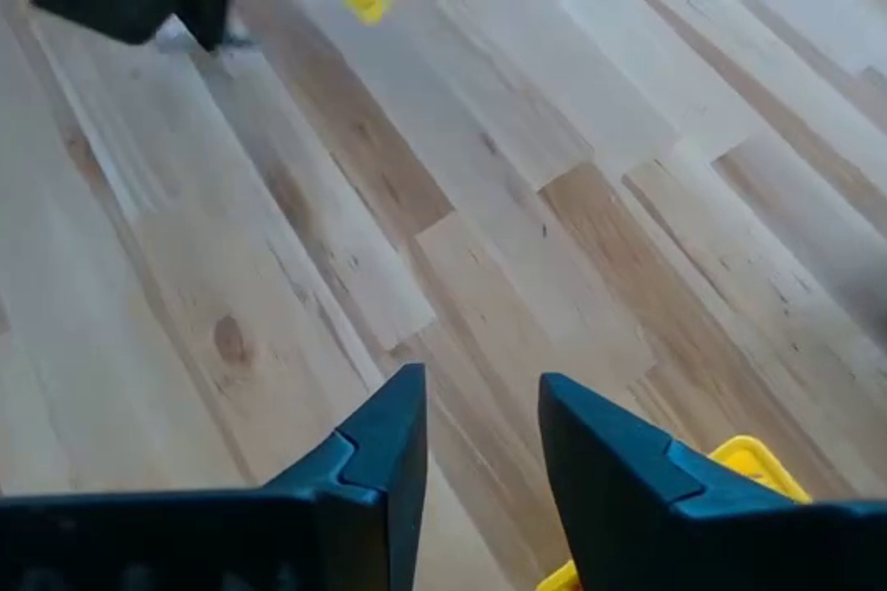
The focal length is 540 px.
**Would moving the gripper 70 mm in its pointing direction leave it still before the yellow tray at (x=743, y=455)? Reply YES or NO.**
YES

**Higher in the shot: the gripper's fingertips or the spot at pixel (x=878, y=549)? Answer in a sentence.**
In the shot, the gripper's fingertips appear higher than the spot at pixel (x=878, y=549).

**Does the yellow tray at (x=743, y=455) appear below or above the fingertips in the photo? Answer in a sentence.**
In the photo, the yellow tray at (x=743, y=455) is below the fingertips.

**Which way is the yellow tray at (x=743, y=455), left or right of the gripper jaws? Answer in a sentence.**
To bring the tool in line with the yellow tray at (x=743, y=455), nudge it right.

